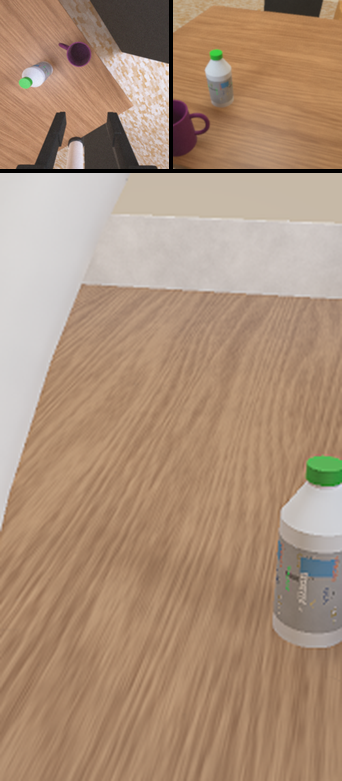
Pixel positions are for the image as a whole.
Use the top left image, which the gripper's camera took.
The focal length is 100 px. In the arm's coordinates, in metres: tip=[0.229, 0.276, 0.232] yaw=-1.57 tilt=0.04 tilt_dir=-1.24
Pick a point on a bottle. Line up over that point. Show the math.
Bottle: pixel (36, 75)
Spot straight below the gripper: (83, 69)
Offset right in the picture ~ -0.141 m
Offset up in the picture ~ 0.016 m (measured parallel to the ground, though from here the point appears below the landing spot)
Picture right, in the arm's axes = (cos(yaw), sin(yaw)) = (cos(-1.57), sin(-1.57)) = (0.001, -1.000)
Picture up, in the arm's axes = (-sin(yaw), cos(yaw)) = (1.000, 0.001)
Move = offset right * picture right + offset up * picture up = -0.141 * (0.001, -1.000) + 0.016 * (1.000, 0.001) = (0.016, 0.141) m
New position = tip + move = (0.229, 0.276) + (0.016, 0.141) = (0.245, 0.417) m
Distance to move = sqrt(0.016**2 + 0.141**2) = 0.142 m
Lined up before moving (within 0.02 m)? 0.142 >= 0.02, so no
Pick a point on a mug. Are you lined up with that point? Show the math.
Mug: pixel (77, 53)
Spot straight below the gripper: (83, 69)
Offset right in the picture ~ -0.023 m
Offset up in the picture ~ 0.064 m
Picture right, in the arm's axes = (cos(yaw), sin(yaw)) = (cos(-1.57), sin(-1.57)) = (0.001, -1.000)
Picture up, in the arm's axes = (-sin(yaw), cos(yaw)) = (1.000, 0.001)
Move = offset right * picture right + offset up * picture up = -0.023 * (0.001, -1.000) + 0.064 * (1.000, 0.001) = (0.064, 0.023) m
New position = tip + move = (0.229, 0.276) + (0.064, 0.023) = (0.293, 0.299) m
Distance to move = sqrt(0.064**2 + 0.023**2) = 0.068 m
Lined up (within 0.02 m)? 0.068 >= 0.02, so no
